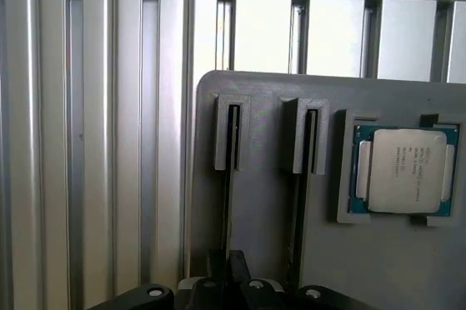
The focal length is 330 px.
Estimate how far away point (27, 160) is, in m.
0.177
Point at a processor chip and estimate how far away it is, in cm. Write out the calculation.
Pixel: (408, 164)
Endpoints: (404, 213), (410, 129)
Span in the image = √((410 - 404)² + (213 - 129)²) = 84 px
True span ≈ 4.2 cm
Depth = focal length · true span / span in the image = 330 · 4.2 / 84 = 16.5 cm
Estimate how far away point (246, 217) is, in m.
0.174
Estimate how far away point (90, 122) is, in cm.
17.7
